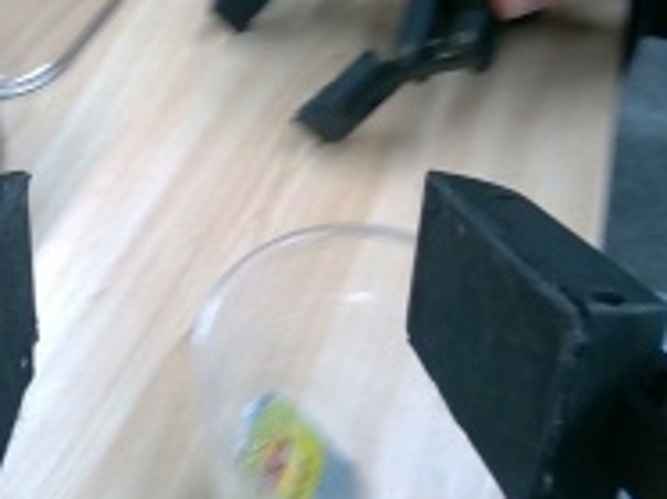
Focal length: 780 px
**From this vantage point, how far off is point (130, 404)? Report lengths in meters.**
Approx. 0.237 meters

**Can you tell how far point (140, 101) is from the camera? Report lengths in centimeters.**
Approx. 32.4 centimeters

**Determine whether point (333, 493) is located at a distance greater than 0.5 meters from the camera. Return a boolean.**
False

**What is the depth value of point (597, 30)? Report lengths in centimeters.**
Approx. 40.5 centimeters

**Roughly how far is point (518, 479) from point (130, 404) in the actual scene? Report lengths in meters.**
Approx. 0.170 meters

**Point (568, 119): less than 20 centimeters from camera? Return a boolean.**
False

